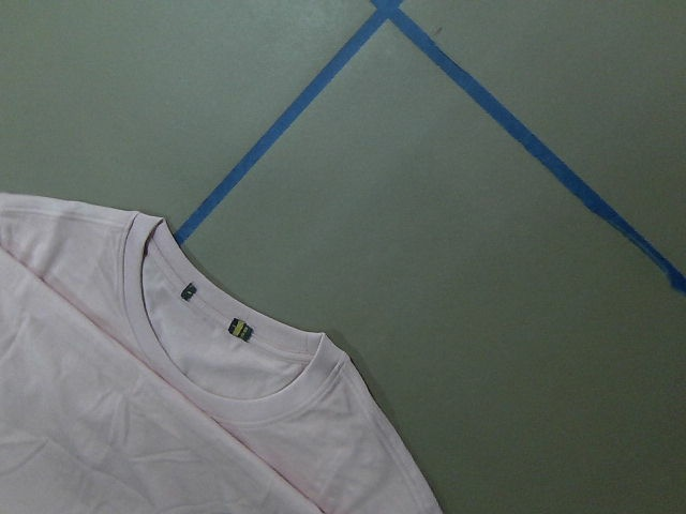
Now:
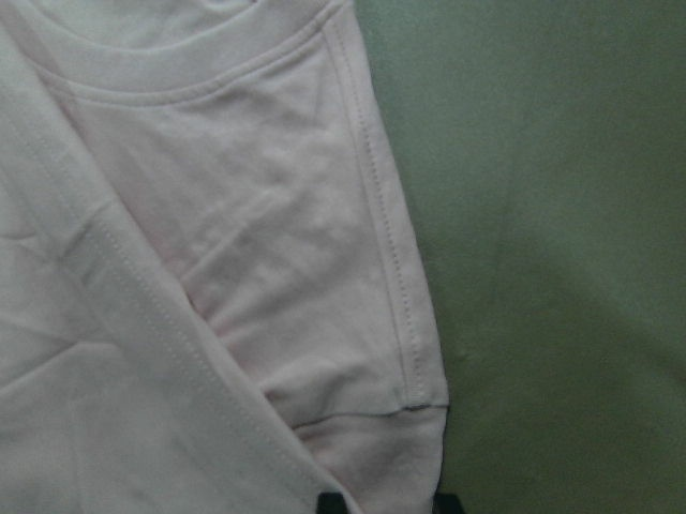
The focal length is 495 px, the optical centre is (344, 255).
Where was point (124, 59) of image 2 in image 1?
[255, 400]
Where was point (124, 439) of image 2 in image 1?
out of view
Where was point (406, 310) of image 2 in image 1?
out of view
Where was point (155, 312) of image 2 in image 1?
out of view
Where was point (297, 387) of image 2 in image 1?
out of view
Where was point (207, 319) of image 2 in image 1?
out of view
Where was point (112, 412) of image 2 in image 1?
out of view
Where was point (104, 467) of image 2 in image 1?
out of view
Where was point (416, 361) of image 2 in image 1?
out of view
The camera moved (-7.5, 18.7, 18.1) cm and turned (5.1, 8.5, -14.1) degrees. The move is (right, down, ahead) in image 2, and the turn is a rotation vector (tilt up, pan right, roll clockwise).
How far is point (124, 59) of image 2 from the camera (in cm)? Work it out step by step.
In image 1: (255, 400)
Lens distortion: small
Corrected for the turn = (255, 400) rotated by (-5.1, -8.5, 14.1) degrees = (132, 419)
Shift in y = 419 - 59 = 360 px
Pixels from centre = 419 - 255 = 164 px
Depth = (focal length · move down - pixels from centre · move ahead) / shift = (495 · 18.7 - 164 · 18.1) / 360 = (9256.5 - 2968.4) / 360 = 6288.1 / 360 = 17.5 cm
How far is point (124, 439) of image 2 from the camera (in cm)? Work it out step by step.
In image 1: out of view, so can't triangulate
Depth by eye ≈ 15.9 cm
